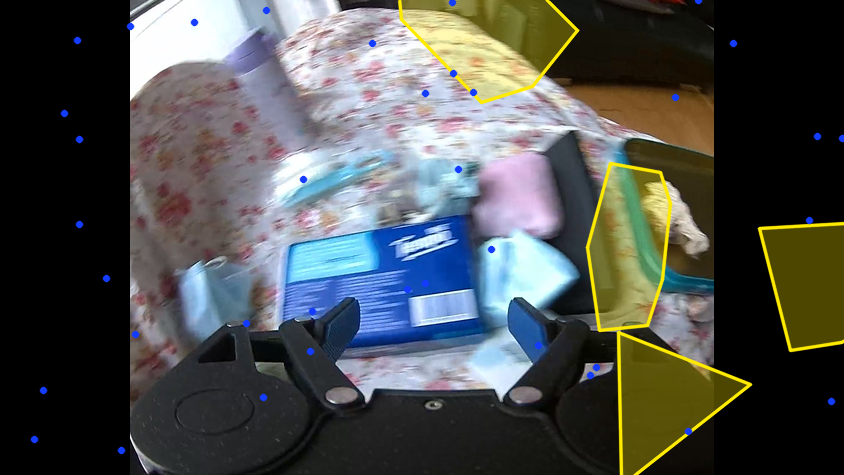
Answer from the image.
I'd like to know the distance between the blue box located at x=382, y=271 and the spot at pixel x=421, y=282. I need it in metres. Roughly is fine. roughly 0.03 m
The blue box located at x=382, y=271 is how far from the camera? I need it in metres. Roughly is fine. Looks like 0.22 m.
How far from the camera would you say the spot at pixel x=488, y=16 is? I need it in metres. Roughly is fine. Looks like 0.98 m.
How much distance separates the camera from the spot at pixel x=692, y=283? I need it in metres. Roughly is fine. Its depth is about 0.20 m.
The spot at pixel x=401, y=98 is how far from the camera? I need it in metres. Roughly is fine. I'd estimate 0.42 m.
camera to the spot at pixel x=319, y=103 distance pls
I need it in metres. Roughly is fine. The spot at pixel x=319, y=103 sits about 0.43 m away.
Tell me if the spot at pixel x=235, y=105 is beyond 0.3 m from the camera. yes
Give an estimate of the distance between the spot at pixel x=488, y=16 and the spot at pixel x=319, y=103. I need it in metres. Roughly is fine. Straight line: 0.94 m.
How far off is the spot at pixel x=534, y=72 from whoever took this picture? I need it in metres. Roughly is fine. Somewhere near 0.42 m.
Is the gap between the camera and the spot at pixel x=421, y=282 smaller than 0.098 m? no
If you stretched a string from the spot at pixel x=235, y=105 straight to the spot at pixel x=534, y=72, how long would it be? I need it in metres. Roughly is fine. They're about 0.47 m apart.
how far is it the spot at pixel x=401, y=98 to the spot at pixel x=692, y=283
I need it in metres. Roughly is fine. It comes to 0.43 m.
